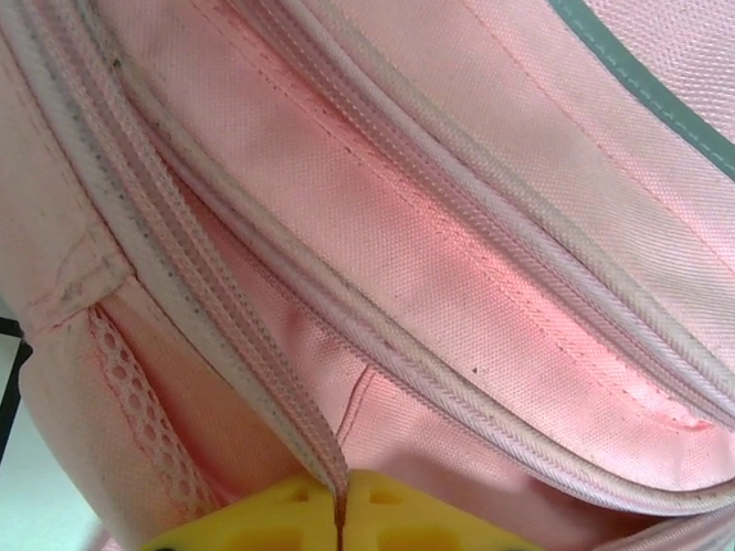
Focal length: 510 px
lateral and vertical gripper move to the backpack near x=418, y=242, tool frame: 15 mm to the right and 41 mm up
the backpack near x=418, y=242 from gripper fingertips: 50 mm
